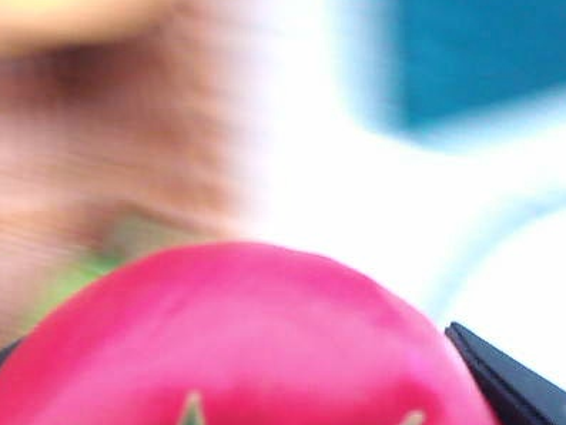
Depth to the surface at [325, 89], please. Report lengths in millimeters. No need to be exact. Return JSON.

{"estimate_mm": 240}

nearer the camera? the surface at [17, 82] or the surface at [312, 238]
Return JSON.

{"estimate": "surface at [17, 82]"}

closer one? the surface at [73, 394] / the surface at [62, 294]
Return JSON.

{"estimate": "surface at [73, 394]"}

